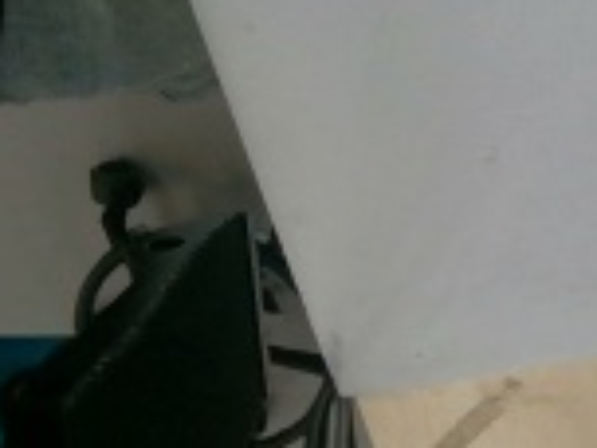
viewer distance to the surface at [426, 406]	0.443 m
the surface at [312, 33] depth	0.346 m
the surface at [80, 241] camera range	1.327 m
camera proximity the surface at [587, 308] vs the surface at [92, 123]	The surface at [587, 308]
